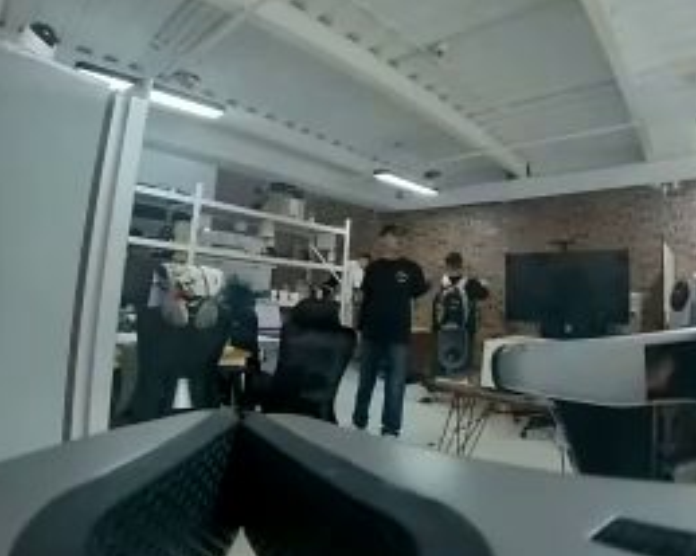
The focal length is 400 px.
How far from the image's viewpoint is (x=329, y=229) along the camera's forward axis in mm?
4529

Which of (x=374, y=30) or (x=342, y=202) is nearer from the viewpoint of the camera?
(x=374, y=30)

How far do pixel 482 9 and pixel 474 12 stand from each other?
0.057 metres

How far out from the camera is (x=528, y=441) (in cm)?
388.0

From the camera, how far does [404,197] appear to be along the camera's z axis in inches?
208.42

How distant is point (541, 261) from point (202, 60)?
3980 millimetres

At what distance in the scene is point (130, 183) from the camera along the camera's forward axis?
498mm

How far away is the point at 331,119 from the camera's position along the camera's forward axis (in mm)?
4008

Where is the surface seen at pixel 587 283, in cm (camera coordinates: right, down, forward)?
(249.3, 11.7, 418.1)

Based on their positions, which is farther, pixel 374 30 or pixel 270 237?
pixel 270 237

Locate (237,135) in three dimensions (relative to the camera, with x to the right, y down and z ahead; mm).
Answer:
(-1179, -1564, 4152)

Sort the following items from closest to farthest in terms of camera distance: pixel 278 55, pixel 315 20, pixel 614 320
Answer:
pixel 315 20 → pixel 278 55 → pixel 614 320

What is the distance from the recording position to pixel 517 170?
4.943 meters

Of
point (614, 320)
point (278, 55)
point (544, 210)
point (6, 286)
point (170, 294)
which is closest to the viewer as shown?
point (6, 286)

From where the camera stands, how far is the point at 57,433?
0.444 metres

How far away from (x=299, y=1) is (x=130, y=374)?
2474mm

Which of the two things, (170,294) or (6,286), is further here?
(170,294)

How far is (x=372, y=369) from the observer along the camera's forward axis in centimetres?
345.3

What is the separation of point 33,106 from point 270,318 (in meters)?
3.391

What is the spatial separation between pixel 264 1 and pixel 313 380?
6.936 feet

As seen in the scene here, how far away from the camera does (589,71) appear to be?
2926 mm

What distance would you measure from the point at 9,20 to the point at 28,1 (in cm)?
37.5

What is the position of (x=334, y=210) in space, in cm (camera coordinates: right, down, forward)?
(-15.1, -82.3, 500.7)
